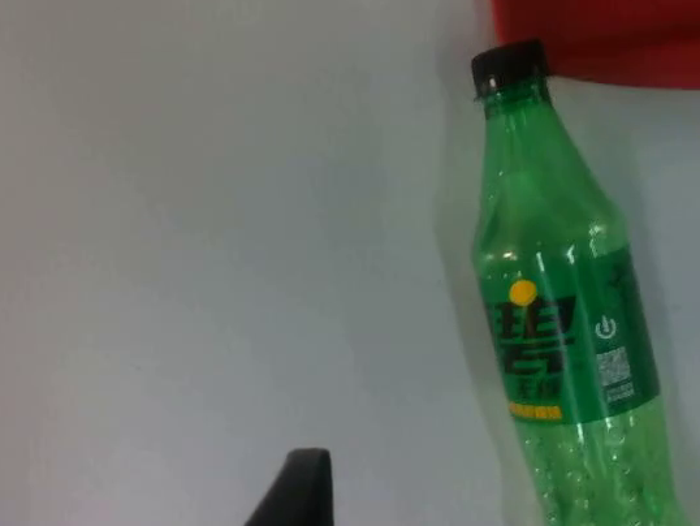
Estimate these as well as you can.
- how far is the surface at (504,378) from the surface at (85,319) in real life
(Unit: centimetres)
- 18.7 centimetres
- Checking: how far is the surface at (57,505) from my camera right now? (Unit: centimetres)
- 36.6 centimetres
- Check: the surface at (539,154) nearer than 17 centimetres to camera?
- no
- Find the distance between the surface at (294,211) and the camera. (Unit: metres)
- 0.355 metres
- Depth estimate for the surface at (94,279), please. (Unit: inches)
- 14.1 inches
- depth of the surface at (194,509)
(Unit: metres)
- 0.365 metres
